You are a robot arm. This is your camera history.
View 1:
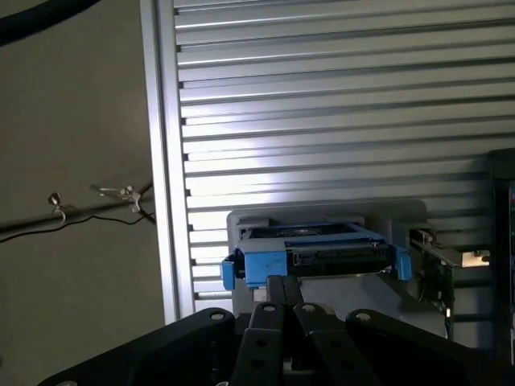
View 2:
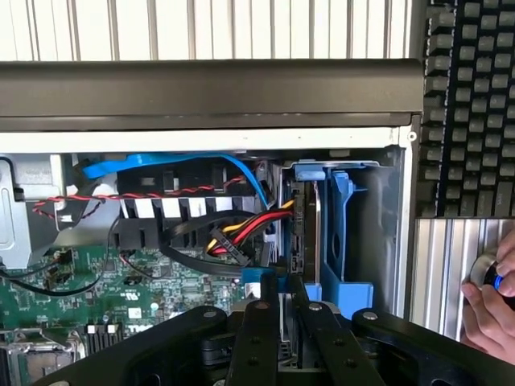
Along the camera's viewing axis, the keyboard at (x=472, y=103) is 31 centimeters out.
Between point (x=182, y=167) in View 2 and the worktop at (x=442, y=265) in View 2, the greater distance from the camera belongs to the worktop at (x=442, y=265) in View 2.
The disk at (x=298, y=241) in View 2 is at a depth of 20 centimeters.
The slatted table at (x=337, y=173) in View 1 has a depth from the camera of 35 centimeters.
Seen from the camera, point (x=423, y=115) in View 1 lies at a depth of 34 centimeters.
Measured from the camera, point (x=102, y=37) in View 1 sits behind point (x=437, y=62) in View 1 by 92 centimeters.
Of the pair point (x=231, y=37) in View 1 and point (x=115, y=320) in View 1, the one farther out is point (x=115, y=320) in View 1.
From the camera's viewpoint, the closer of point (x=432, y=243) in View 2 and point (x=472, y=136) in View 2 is point (x=472, y=136) in View 2.
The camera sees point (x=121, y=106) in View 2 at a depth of 16 centimeters.
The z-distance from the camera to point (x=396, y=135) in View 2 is 17 centimeters.
